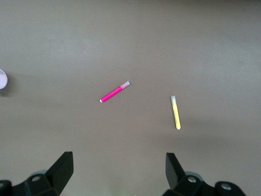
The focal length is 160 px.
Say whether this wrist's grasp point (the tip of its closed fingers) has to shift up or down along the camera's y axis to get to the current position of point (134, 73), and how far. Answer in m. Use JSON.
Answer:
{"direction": "up", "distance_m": 0.155}

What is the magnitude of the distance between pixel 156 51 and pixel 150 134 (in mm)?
320

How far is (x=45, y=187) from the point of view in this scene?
0.098 m

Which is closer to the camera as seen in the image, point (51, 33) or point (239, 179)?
point (51, 33)

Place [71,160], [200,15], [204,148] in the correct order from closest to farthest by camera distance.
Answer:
[71,160] → [200,15] → [204,148]

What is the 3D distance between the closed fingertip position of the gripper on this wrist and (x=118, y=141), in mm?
487

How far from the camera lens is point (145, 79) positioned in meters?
0.597

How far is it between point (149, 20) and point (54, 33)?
0.353m

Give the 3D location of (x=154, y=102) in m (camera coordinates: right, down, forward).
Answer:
(0.089, 0.017, 0.609)

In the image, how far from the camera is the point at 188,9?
557 mm

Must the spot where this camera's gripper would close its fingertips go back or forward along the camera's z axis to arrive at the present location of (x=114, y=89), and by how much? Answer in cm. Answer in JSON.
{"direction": "forward", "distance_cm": 44.1}

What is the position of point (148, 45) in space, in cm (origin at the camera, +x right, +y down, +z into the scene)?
(6.1, -19.6, 57.8)

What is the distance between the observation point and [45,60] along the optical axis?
597mm

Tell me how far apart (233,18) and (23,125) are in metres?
0.901

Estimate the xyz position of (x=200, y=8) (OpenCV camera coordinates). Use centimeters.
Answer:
(24.4, -32.2, 55.5)

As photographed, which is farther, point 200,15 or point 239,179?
point 239,179

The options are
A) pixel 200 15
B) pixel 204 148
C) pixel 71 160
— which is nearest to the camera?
pixel 71 160

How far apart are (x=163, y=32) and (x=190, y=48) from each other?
0.374ft

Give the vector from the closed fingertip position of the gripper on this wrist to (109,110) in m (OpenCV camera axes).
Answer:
(-0.077, -0.012, 0.455)

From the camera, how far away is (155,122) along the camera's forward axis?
620mm

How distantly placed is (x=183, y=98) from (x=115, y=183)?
45.4 centimetres

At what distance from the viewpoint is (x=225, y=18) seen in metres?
0.557

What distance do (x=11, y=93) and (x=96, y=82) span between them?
1.136 ft

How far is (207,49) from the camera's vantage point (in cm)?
57.4

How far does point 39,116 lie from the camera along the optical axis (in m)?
0.629

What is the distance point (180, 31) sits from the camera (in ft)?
1.864

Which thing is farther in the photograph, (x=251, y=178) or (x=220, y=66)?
(x=251, y=178)
